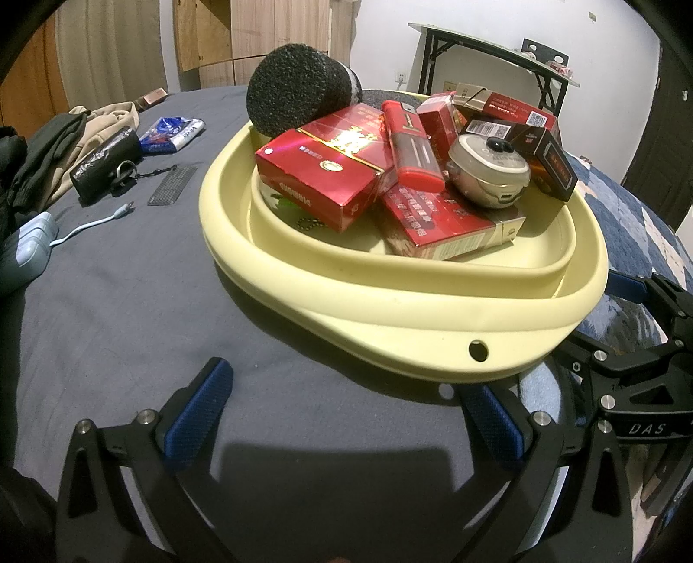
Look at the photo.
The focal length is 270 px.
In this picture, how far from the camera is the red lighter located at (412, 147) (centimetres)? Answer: About 9.9 cm.
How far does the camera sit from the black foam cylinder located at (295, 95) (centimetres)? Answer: Close to 10.7 cm.
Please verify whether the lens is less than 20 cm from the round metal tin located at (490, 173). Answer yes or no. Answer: yes
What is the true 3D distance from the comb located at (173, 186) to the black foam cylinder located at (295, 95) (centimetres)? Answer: That's roughly 11.7 cm.
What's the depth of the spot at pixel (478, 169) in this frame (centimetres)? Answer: Estimated at 10.5 cm.
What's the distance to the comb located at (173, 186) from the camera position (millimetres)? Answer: It's roughly 158 mm from the lens.
